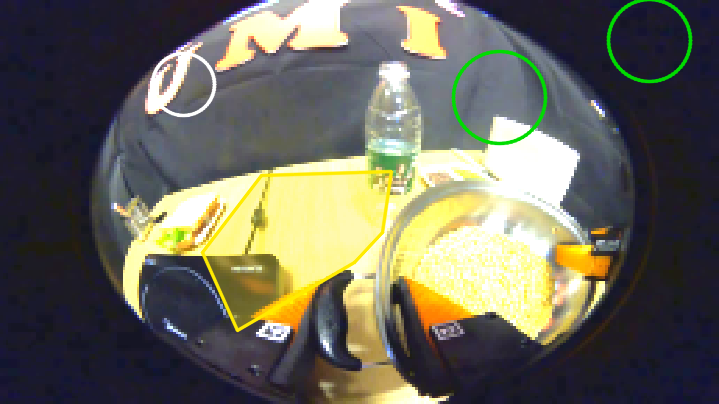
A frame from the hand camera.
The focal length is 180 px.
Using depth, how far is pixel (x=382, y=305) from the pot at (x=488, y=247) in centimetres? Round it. 18 centimeters
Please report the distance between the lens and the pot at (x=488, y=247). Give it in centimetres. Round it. 18 centimeters
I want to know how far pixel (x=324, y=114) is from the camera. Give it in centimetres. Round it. 39 centimeters
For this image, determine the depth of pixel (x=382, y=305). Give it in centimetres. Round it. 9 centimeters
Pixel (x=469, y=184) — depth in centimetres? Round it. 18 centimeters
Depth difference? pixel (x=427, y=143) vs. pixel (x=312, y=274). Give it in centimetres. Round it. 30 centimeters
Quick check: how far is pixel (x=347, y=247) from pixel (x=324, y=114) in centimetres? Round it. 36 centimeters
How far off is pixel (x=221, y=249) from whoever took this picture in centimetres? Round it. 21 centimeters
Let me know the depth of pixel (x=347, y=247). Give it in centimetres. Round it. 22 centimeters
